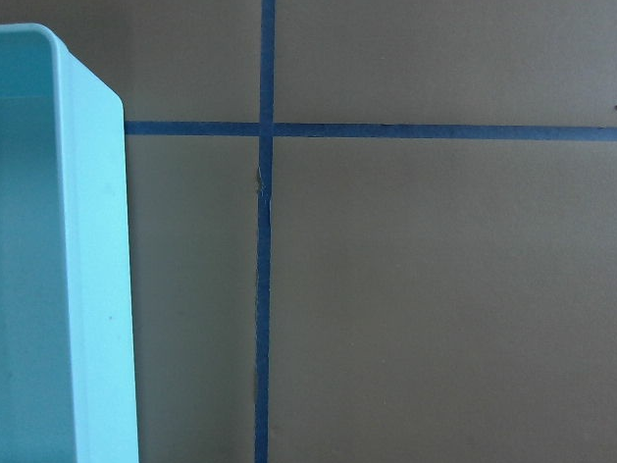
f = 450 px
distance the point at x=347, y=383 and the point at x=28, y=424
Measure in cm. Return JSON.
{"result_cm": 24.6}
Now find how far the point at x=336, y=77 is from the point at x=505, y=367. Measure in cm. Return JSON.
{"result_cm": 25.3}
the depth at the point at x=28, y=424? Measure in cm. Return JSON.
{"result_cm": 34.6}
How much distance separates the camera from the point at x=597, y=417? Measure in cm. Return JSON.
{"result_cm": 34.4}
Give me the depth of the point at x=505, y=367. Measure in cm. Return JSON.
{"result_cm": 34.4}
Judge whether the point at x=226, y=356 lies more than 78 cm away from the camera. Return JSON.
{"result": false}
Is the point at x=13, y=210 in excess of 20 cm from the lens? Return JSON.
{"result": true}
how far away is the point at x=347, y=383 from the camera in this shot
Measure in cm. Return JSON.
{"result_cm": 34.6}
